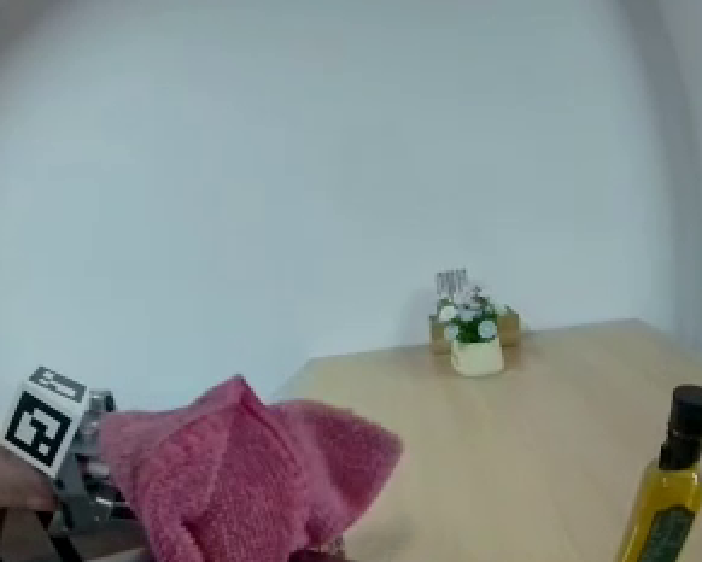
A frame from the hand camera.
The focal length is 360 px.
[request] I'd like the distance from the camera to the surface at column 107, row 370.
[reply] 120.6 cm
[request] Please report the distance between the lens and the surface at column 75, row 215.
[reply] 114.4 cm
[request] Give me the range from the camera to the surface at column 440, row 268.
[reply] 108.2 cm
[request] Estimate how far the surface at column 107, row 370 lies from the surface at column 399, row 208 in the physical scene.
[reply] 122.6 cm
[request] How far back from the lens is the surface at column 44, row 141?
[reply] 111.0 cm
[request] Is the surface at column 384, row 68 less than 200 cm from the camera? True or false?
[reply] true
